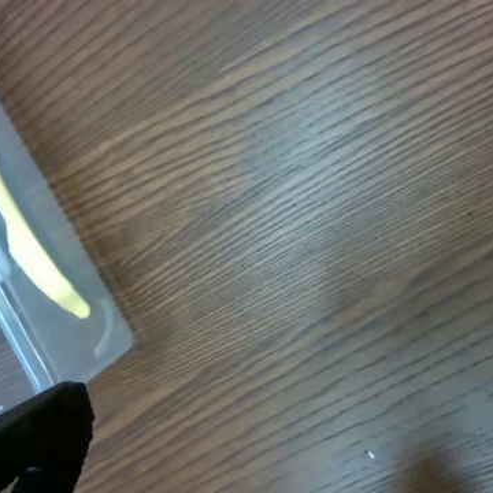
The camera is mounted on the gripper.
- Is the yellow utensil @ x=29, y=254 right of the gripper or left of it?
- left
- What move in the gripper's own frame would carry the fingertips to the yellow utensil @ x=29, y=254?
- left 17.7 cm, down 5.6 cm, forward 19.1 cm
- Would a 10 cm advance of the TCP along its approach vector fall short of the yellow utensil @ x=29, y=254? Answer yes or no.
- yes
